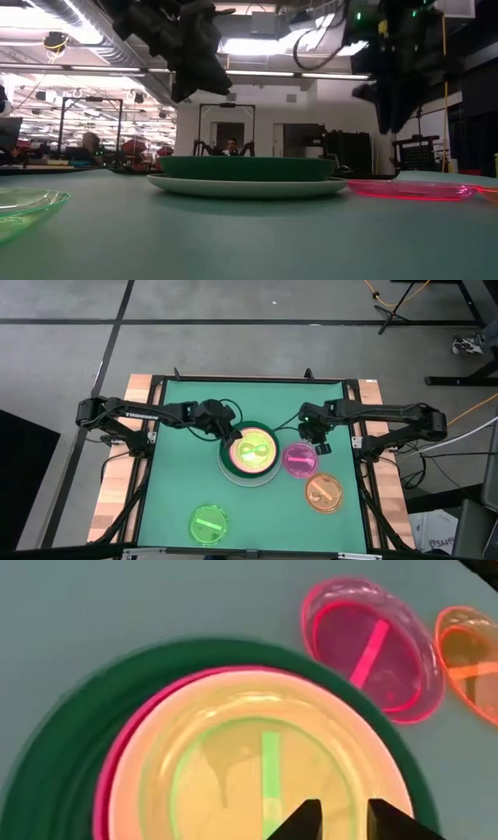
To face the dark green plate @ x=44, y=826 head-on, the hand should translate 12.6 centimeters to the left and 3.8 centimeters down.
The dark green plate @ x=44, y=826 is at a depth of 17.5 centimeters.
